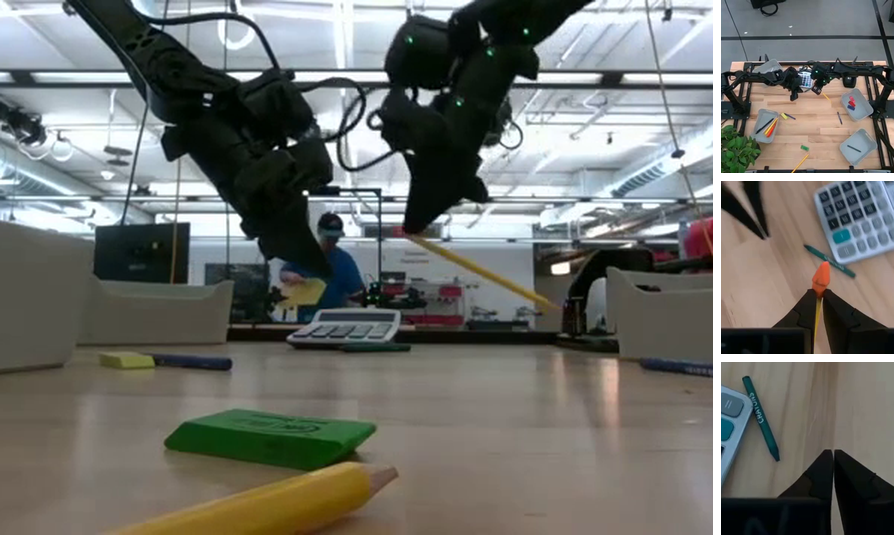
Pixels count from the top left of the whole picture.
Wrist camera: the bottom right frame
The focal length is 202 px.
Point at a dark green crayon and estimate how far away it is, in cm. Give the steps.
Position in the image: (760, 418)
Edges: (744, 376), (778, 461)
Size in pixels = √((778 - 744)² + (461 - 376)²) = 92 px
Physical size ≈ 8.8 cm
Distance from the camera = focal length × physical size / size in pixels = 202 × 8.8 / 92 = 19.3 cm
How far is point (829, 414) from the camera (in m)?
0.203
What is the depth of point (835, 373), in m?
0.221
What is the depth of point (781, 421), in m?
0.191
